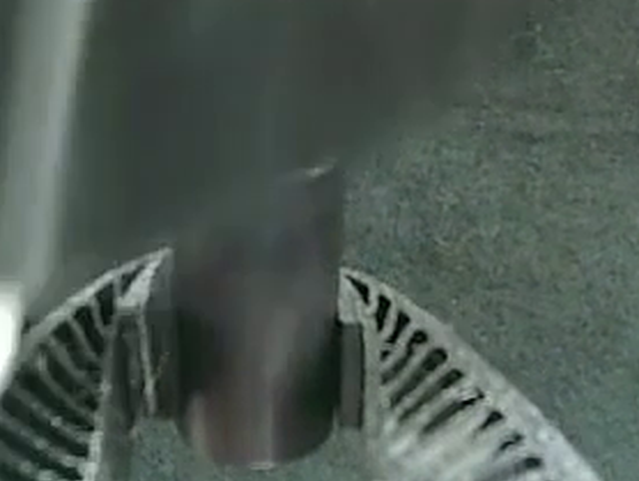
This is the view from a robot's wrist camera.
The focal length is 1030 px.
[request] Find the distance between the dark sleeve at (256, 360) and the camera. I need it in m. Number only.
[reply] 0.12
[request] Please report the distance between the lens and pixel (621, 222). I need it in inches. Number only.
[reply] 9
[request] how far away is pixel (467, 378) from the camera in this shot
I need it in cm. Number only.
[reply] 11
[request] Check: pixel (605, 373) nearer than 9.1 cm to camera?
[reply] no
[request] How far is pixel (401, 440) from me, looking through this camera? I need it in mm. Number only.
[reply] 102
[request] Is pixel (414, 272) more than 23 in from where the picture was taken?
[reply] no
